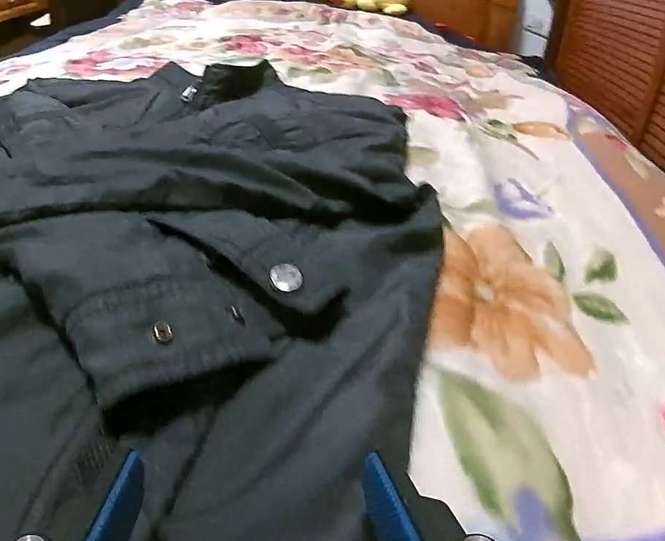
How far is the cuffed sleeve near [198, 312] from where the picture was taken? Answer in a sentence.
The cuffed sleeve near [198, 312] sits about 17.7 centimetres away.

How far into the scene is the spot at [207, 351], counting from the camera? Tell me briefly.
Roughly 16.3 centimetres from the viewpoint.

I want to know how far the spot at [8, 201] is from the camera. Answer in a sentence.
That's 21.0 centimetres.

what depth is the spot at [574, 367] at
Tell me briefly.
22.1 centimetres or so.

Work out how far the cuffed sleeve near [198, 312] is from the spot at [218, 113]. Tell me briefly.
Just about 25.5 centimetres.

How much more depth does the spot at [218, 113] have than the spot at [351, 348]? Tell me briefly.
Roughly 18.4 centimetres farther from the camera.

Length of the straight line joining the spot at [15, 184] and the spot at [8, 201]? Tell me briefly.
About 2.5 centimetres apart.

